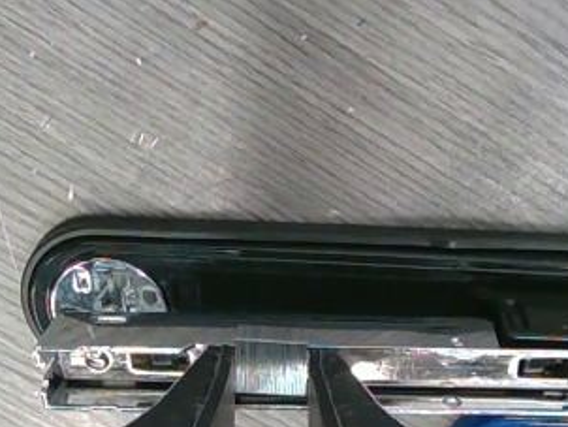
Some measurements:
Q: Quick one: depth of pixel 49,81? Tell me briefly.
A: Its depth is about 0.166 m.
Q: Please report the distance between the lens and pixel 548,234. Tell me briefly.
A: 0.167 m.
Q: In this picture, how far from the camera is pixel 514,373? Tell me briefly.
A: It's 0.149 m away.
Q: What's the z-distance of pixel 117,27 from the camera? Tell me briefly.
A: The camera is 0.160 m from pixel 117,27.
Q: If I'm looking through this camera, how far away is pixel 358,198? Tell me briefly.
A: Roughly 0.168 m.
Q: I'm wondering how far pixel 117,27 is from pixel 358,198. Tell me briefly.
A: About 0.064 m apart.
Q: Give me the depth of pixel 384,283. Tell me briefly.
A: The camera is 0.167 m from pixel 384,283.
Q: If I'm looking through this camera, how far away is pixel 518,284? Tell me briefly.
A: Depth: 0.161 m.
